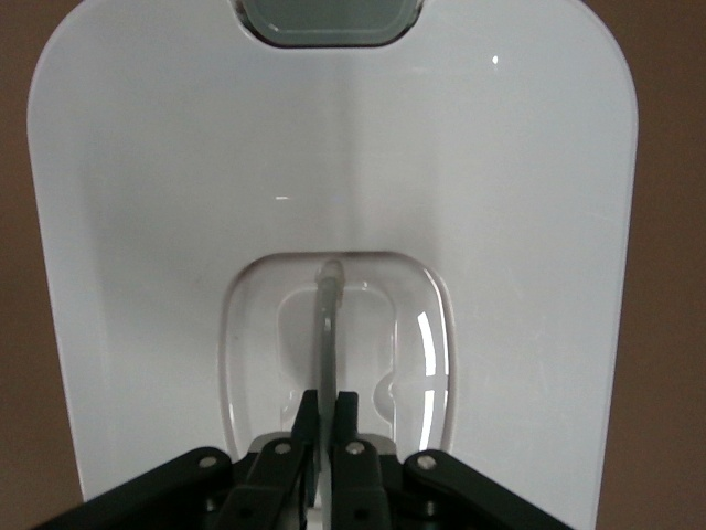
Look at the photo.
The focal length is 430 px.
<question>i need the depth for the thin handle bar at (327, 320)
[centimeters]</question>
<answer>16.1cm</answer>
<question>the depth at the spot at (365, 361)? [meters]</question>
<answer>0.176m</answer>
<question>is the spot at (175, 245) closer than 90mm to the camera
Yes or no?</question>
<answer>No</answer>
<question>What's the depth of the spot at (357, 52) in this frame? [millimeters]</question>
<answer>157mm</answer>
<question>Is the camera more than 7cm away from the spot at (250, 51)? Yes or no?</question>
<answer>Yes</answer>
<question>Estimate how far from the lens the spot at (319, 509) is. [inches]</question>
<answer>5.4in</answer>
